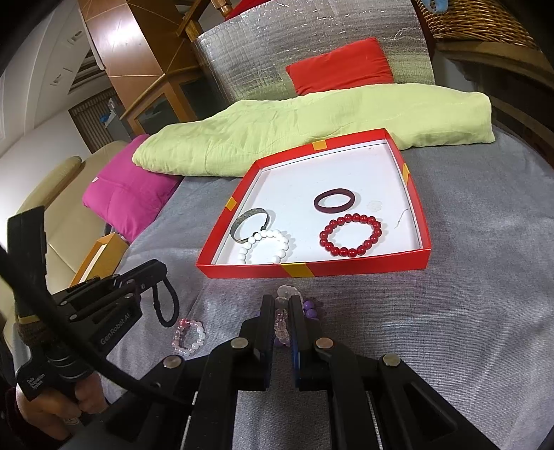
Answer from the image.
From where the picture was taken, point <365, 95> is about 15.1 in away.
From where the picture was taken, point <247, 376> is about 2.5 in away.
From where the picture was taken, point <125, 101> is about 32.7 in away.
